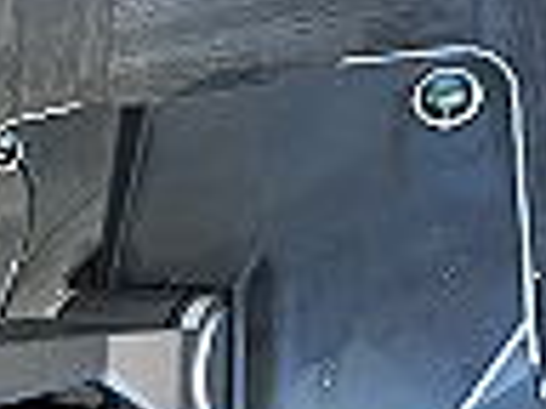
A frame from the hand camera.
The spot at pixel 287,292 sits 46.4 centimeters from the camera.
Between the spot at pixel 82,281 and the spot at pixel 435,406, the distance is 37.5 centimeters.
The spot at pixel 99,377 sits 30.5 centimeters from the camera.
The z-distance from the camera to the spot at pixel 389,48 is 77.4 centimeters.
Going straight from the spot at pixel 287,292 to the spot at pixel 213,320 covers 8.5 centimeters.
